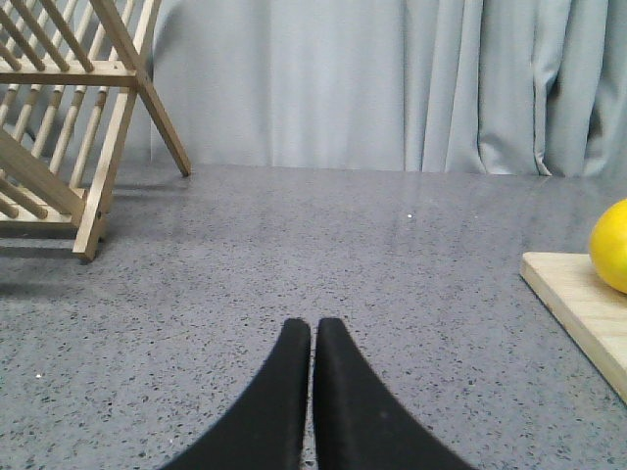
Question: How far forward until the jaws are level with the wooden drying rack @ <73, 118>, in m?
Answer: I'd say 0.37m.

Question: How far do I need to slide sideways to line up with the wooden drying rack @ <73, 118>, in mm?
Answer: About 223mm left.

